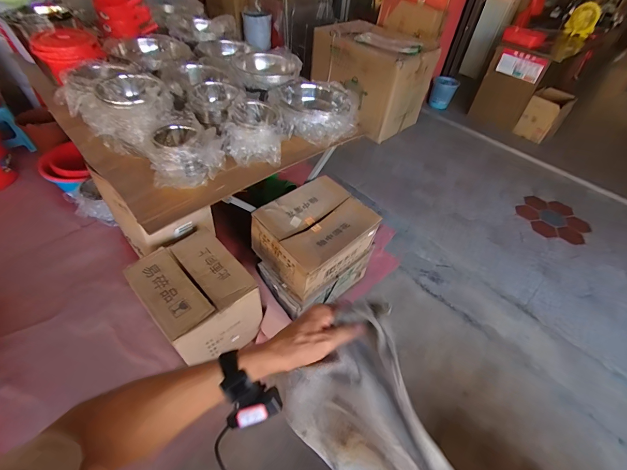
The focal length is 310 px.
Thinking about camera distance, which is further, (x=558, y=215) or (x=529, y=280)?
(x=558, y=215)

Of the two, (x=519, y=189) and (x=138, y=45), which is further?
(x=519, y=189)

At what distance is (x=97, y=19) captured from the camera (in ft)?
5.975

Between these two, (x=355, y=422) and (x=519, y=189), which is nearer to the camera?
(x=355, y=422)

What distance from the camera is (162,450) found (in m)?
1.242

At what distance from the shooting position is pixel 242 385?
39.3 cm

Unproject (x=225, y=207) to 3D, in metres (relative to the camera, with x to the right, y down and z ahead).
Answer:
(-0.443, -0.140, 1.587)

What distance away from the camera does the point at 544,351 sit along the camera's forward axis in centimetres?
152.6

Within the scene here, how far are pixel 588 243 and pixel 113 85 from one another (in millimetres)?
2754

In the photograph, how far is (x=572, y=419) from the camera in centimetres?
141.6

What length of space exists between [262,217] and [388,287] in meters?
0.849

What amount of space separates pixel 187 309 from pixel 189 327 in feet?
0.251

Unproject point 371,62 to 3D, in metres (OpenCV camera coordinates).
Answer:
(0.453, -1.355, 2.468)

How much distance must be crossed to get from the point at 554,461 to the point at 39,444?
186.8 centimetres

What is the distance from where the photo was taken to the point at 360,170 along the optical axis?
2344 mm

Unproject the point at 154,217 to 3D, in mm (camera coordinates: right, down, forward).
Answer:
(-569, -64, 1127)

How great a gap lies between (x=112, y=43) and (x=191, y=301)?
4.845ft

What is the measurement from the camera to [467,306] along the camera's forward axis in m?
1.751

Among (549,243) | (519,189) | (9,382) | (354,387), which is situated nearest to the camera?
(354,387)

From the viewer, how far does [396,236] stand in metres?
2.103

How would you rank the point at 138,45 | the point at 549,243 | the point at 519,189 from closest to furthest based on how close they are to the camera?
the point at 138,45 < the point at 549,243 < the point at 519,189

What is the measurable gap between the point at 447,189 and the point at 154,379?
7.753 ft

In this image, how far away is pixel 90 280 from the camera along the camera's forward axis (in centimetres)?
166.0
